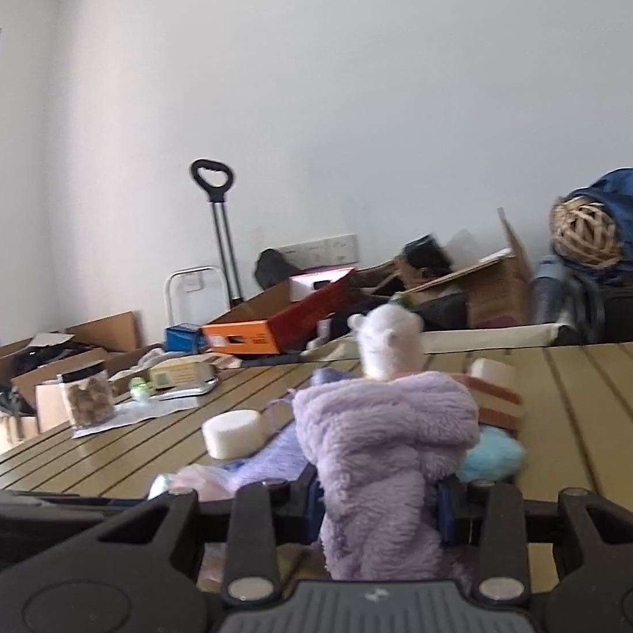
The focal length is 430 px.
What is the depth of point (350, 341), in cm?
77.6
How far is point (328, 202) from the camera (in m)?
1.247
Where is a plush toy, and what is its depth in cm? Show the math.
Position in the image: (388, 336)
Opposite edges: (359, 351), (421, 331)
Size in pixels = sqrt((421 - 359)^2 + (351 - 331)^2) = 65 px
Physical size ≈ 5.7 cm
Distance from the camera = focal length * physical size / size in pixels = 430 * 5.7 / 65 = 37.7 cm
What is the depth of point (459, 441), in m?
0.119
